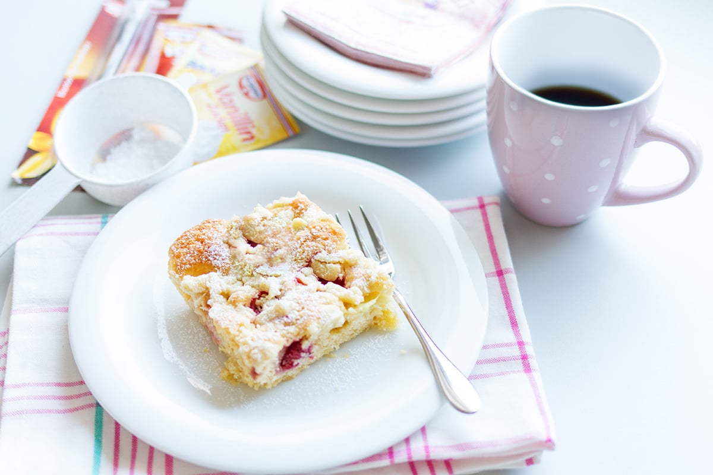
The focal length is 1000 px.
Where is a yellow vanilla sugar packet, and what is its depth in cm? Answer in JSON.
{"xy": [239, 114], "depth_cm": 61.2}
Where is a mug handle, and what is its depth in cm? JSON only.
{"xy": [668, 189], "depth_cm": 52.2}
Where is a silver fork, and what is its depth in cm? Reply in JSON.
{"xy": [432, 352], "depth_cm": 47.4}
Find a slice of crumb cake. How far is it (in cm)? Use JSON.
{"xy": [279, 288], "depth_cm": 48.4}
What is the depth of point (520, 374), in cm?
48.1
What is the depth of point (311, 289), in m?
0.483
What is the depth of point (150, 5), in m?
0.684
